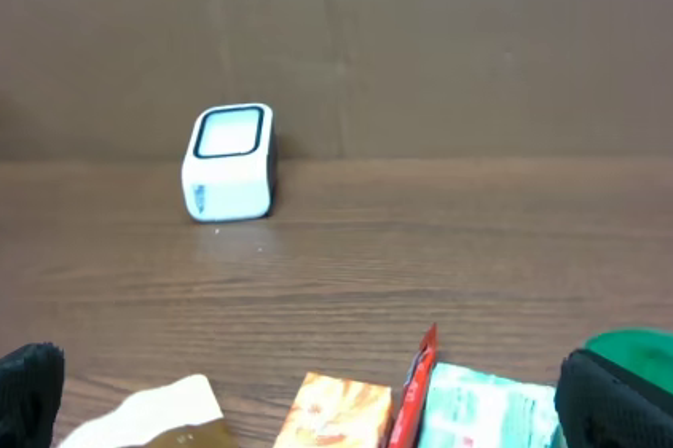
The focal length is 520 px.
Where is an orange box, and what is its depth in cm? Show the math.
Pixel: (326, 418)
Opposite edges: (284, 422), (382, 439)
Apparent span = sqrt((382 - 284)^2 + (439 - 422)^2) = 99 px
Physical span: about 5.2 cm
Depth = focal length * physical span / apparent span = 520 * 5.2 / 99 = 27.3 cm
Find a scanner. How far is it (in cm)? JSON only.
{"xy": [232, 161], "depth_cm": 52.0}
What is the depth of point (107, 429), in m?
0.29
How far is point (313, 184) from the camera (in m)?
0.59
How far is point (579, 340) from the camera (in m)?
0.33
